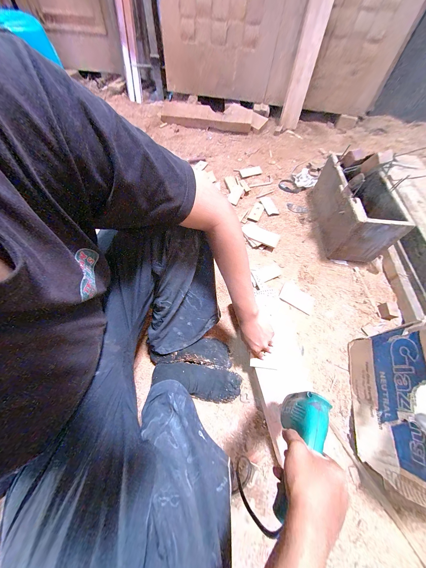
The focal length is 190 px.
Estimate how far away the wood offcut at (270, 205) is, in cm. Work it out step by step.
Endpoints: (264, 196), (274, 215)
Physical size: about 11.3 cm
Size in pixels = sqrt((274 - 264)^2 + (215 - 196)^2) = 21 px
Distance from the camera = focal length * physical size / size in pixels = 190 * 11.3 / 21 = 102.2 cm
